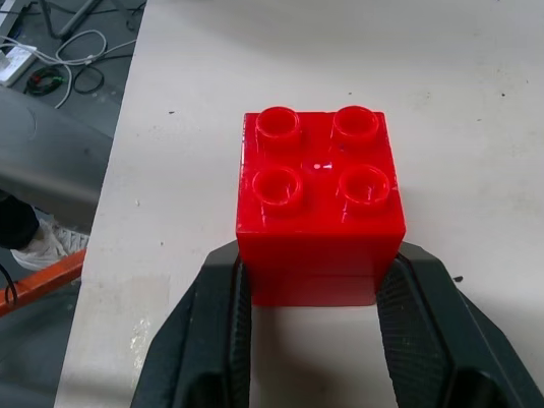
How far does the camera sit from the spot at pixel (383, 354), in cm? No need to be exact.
Approximately 9 cm
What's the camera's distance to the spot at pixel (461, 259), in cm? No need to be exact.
Approximately 10 cm
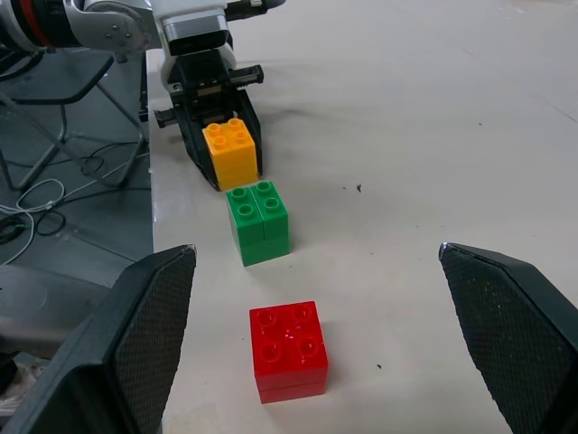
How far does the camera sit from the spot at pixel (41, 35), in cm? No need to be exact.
Approximately 28 cm
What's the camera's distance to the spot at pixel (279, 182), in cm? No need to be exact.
Approximately 27 cm
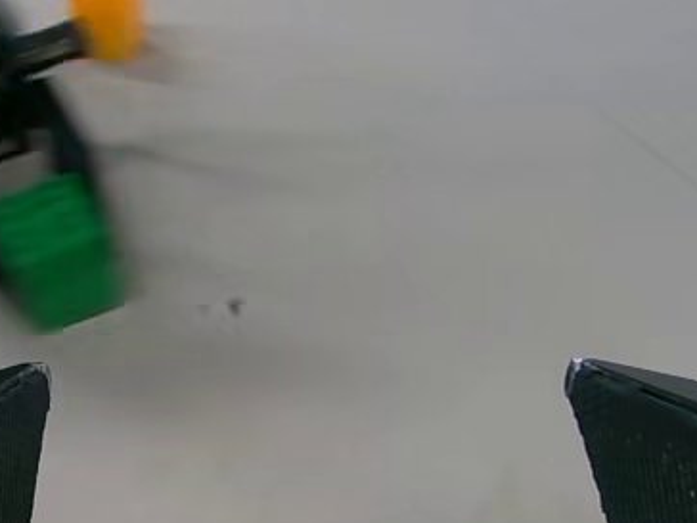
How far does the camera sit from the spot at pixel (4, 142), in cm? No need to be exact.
Approximately 28 cm
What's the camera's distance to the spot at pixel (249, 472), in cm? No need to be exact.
Approximately 21 cm
